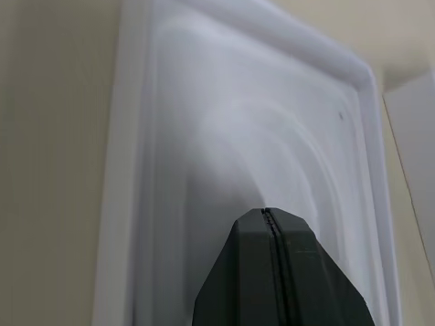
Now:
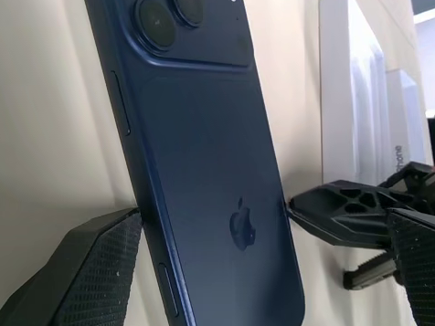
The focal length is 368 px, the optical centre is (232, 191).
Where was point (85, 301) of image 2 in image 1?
on the gripper
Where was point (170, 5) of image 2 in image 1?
out of view
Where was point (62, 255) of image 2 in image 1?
on the gripper
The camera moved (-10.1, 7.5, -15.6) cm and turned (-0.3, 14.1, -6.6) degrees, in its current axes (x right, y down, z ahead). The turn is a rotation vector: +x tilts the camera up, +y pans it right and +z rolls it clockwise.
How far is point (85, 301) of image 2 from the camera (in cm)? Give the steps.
Match in image 1: it moves with the camera, so can't triangulate
Depth ≈ 6.6 cm
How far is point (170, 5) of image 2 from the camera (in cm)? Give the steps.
Match in image 1: out of view, so can't triangulate
Depth ≈ 10.7 cm
